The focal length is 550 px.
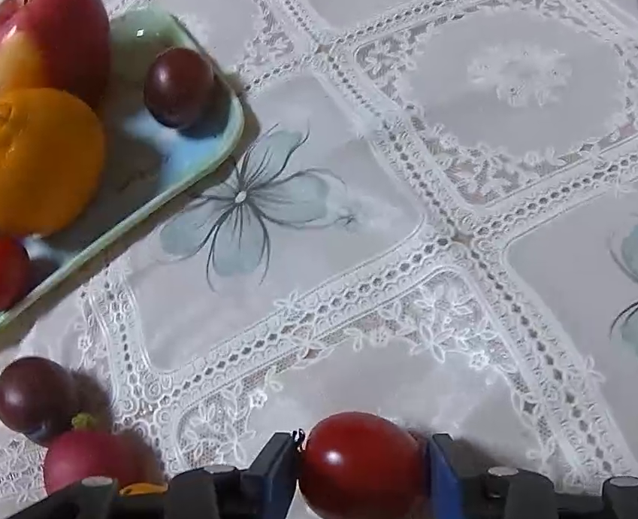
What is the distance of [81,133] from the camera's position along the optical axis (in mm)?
222

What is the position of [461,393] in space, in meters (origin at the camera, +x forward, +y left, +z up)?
(0.169, -0.045, -0.042)

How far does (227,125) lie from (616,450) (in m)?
0.207

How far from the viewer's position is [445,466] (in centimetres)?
10.9

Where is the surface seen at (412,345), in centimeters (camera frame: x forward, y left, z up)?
(18.0, -3.1, -2.8)

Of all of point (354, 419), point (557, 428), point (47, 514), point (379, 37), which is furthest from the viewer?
point (379, 37)

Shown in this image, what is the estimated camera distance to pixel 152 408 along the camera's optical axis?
0.195 m

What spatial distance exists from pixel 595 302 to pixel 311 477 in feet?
0.368

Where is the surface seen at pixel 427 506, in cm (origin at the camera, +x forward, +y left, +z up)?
(15.5, -3.2, -7.4)

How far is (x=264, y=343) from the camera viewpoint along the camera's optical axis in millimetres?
194

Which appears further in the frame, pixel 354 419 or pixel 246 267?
pixel 246 267

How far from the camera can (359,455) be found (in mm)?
125

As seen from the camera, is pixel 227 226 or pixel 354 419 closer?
pixel 354 419

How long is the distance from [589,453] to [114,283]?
0.628 ft

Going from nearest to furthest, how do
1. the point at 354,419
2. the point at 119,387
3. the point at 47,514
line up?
the point at 47,514, the point at 354,419, the point at 119,387

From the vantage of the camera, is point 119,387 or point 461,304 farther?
point 119,387

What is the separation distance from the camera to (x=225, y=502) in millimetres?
95

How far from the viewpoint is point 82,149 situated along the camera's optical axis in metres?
0.223

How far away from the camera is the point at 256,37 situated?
0.276 m

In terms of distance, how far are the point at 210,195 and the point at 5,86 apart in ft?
0.386

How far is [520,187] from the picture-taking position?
20.0 cm

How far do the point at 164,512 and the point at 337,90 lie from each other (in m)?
0.199

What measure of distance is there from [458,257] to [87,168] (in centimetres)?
15.8
